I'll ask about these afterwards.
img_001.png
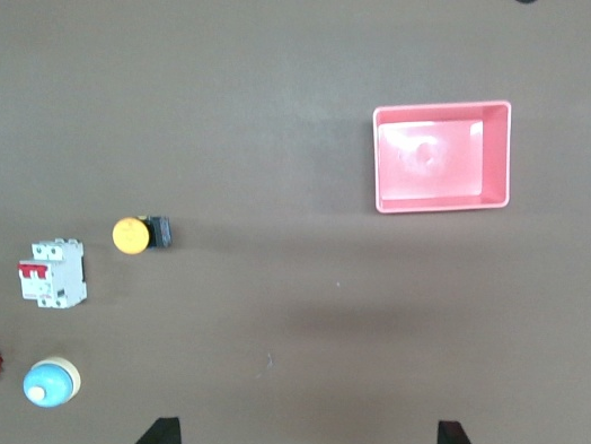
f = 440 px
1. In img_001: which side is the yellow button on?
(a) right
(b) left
b
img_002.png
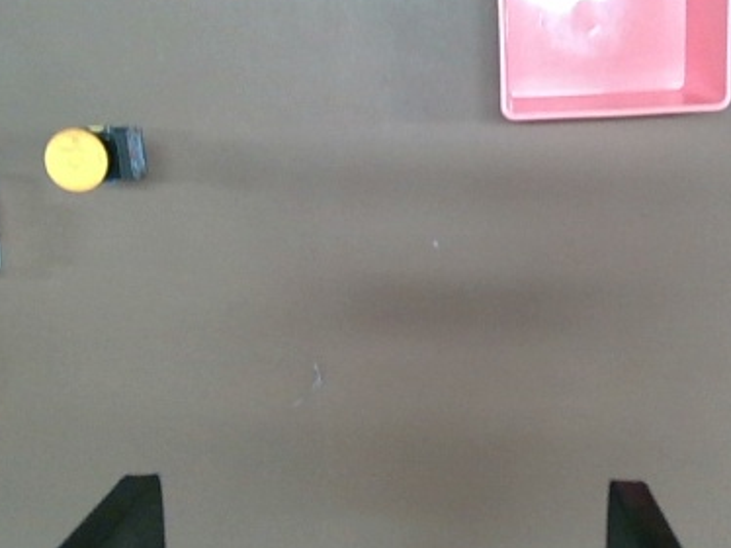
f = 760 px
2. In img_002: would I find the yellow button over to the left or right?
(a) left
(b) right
a
